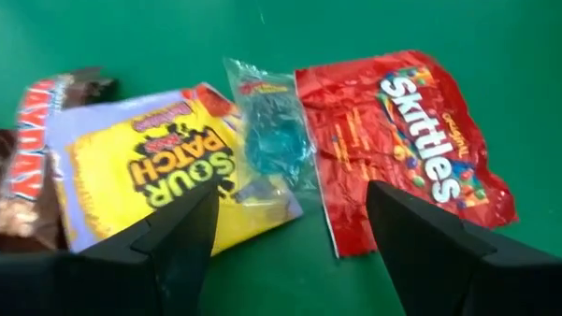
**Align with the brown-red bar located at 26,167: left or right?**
left

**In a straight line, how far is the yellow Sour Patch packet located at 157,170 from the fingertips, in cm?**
5.3 cm

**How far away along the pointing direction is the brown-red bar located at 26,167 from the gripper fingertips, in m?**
0.011 m

